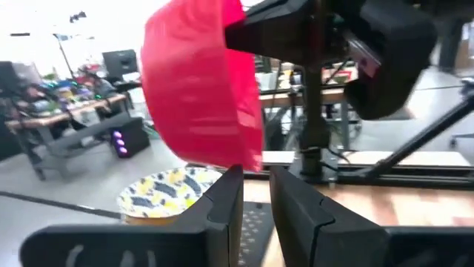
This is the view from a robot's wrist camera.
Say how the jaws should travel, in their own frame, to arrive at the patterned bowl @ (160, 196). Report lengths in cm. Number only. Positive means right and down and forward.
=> [-11.4, 12.7, 17.2]
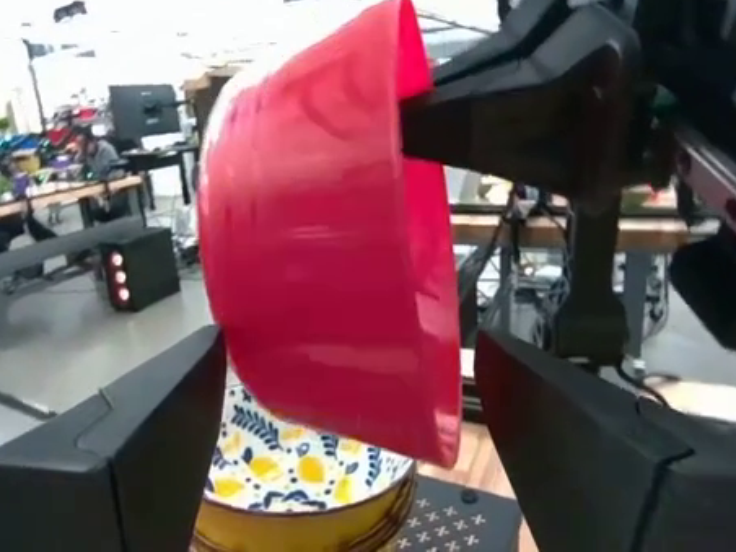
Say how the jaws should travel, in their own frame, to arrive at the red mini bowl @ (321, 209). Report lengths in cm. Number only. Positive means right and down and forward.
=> [-0.8, -3.1, 0.0]
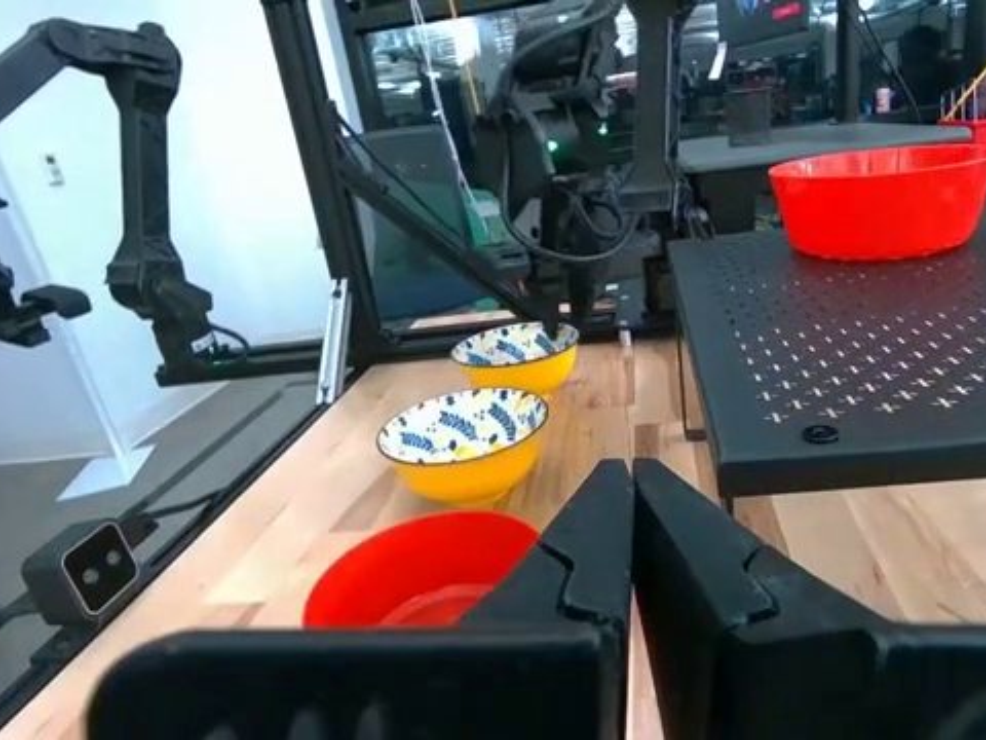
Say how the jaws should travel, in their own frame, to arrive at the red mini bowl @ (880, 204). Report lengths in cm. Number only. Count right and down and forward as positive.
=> [14.8, -1.7, 25.6]
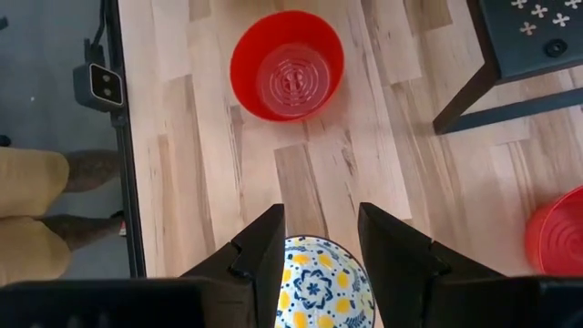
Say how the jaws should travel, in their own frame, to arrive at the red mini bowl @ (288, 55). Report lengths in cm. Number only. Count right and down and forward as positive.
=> [-2.2, -5.6, 27.5]
